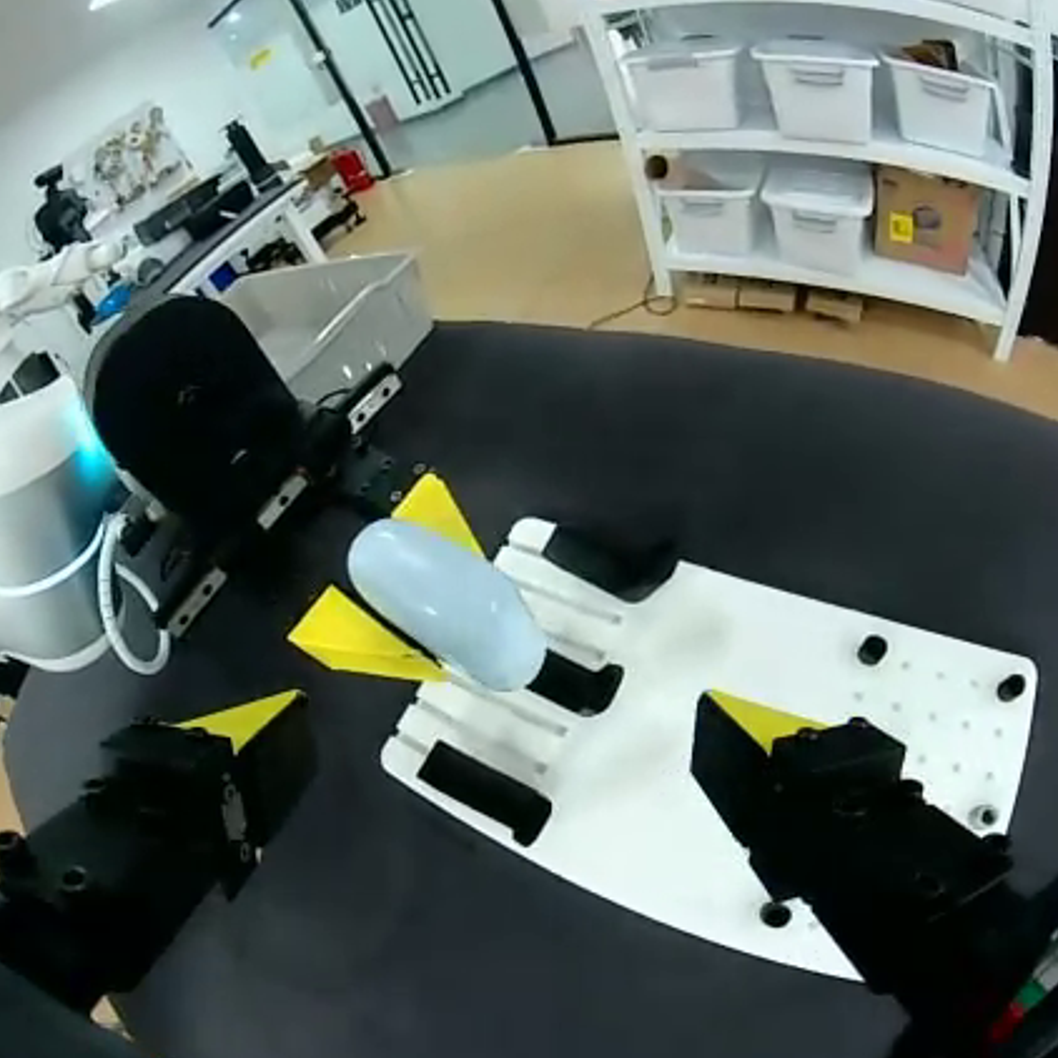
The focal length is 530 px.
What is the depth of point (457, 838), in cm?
21.2
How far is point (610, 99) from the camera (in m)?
1.083
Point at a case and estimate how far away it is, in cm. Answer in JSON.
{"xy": [450, 602], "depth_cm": 11.5}
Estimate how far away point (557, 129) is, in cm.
289.7
